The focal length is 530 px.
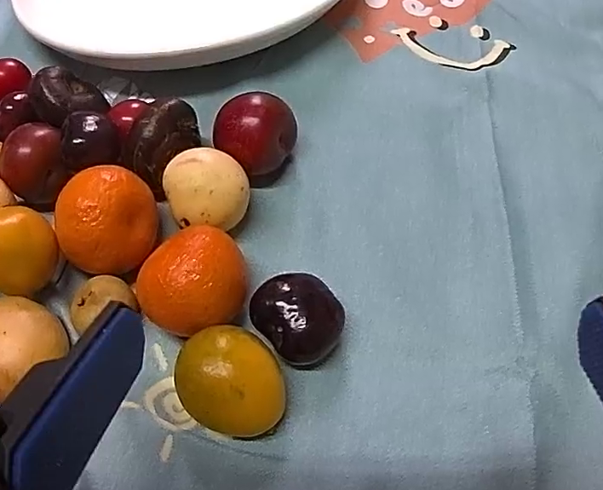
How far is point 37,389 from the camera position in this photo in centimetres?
8.2

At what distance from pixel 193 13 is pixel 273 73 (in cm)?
7.9

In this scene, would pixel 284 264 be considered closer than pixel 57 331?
No

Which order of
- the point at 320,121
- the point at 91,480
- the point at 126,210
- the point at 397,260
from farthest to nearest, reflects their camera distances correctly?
the point at 320,121
the point at 397,260
the point at 126,210
the point at 91,480

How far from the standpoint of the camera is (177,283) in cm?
18.8

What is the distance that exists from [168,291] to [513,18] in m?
0.292

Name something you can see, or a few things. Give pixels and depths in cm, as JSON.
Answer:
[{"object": "pale blue heart-print tablecloth", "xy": [497, 194], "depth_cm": 24.6}, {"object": "yellow-green citrus", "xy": [229, 377], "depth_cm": 17.3}]

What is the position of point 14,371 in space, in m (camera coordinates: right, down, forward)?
(-0.109, 0.051, 0.174)

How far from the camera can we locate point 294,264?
0.230 metres

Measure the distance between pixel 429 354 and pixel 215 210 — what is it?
0.347 ft

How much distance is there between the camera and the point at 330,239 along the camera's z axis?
23.7 centimetres

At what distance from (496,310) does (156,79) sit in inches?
8.80

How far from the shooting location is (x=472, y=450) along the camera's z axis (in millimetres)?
183

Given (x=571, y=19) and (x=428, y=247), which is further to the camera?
(x=571, y=19)

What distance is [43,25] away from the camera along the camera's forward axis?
11.57 inches

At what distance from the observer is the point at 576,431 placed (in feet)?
0.597

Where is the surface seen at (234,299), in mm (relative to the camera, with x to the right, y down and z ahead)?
(-25, 20, 193)

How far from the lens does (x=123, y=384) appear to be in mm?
107
